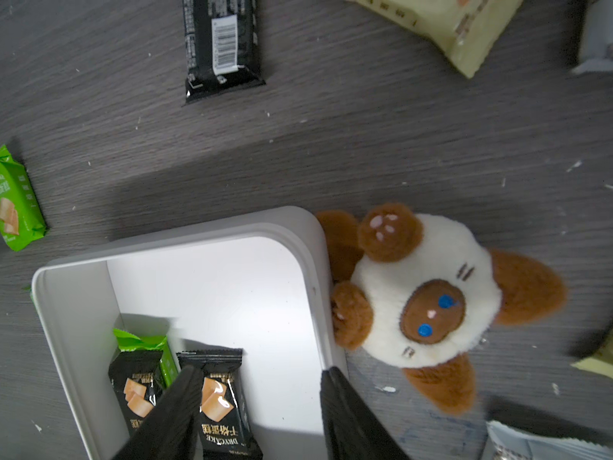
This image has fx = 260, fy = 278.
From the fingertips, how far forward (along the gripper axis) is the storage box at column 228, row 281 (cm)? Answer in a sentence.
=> In the pointing direction, the distance still to close between the jaws and the storage box at column 228, row 281 is 8.8 centimetres.
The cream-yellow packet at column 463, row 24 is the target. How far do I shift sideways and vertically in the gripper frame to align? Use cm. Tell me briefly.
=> You'd move 8.1 centimetres to the right and 11.2 centimetres up.
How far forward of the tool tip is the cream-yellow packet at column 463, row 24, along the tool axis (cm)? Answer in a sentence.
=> The approach-axis offset between the TCP and the cream-yellow packet at column 463, row 24 is 7.1 centimetres.
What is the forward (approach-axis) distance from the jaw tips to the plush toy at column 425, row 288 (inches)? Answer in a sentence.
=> The plush toy at column 425, row 288 lies ahead of the gripper tips, along the gripper axis, by 1.1 inches.
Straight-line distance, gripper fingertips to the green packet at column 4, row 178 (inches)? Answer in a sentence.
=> From the end effector fingertips to the green packet at column 4, row 178 it is 11.1 inches.
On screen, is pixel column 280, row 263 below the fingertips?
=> No.
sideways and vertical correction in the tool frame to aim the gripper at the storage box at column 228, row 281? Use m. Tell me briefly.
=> Shift 0.030 metres to the left and 0.025 metres down.
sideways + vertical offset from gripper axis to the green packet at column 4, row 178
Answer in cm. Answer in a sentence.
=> The gripper should go 23.3 centimetres to the left and 2.6 centimetres up.
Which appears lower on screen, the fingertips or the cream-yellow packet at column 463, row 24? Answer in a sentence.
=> In the photo, the fingertips appear lower than the cream-yellow packet at column 463, row 24.
